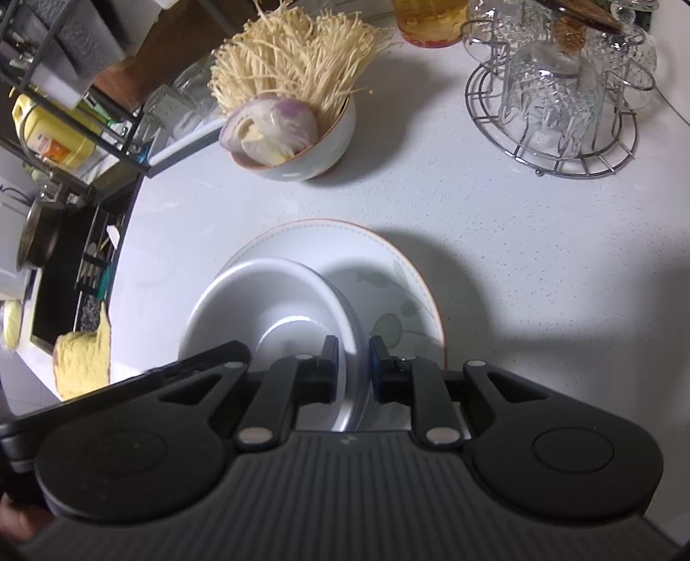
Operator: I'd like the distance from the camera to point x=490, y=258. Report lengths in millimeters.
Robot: 210
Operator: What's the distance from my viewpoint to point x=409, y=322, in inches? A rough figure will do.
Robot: 7
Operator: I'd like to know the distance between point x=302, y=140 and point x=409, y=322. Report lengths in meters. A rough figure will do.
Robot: 0.14
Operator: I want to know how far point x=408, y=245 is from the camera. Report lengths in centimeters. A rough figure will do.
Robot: 24
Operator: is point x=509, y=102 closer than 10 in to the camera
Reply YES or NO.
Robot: YES
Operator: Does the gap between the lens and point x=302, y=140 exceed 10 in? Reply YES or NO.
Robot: NO
